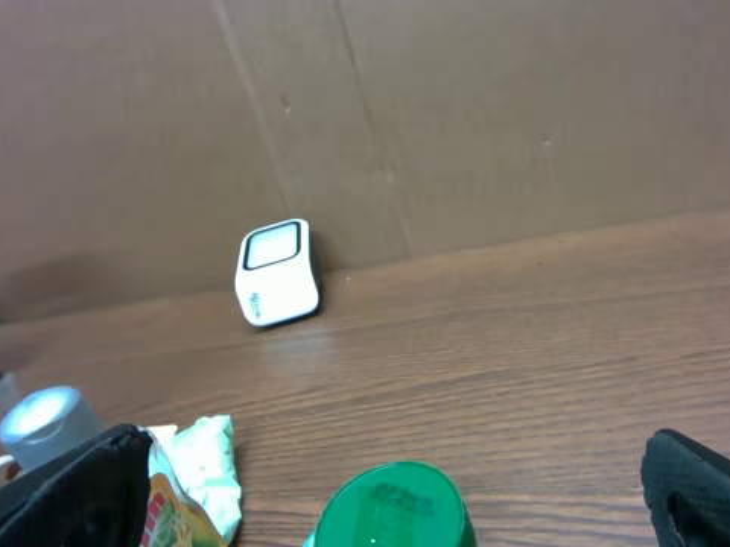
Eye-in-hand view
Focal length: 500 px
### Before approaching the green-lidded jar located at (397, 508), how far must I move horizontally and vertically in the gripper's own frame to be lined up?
left: 0.5 centimeters, down: 10.8 centimeters

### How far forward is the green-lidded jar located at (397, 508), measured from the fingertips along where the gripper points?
7.7 centimeters

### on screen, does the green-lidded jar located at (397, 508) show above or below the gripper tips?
below

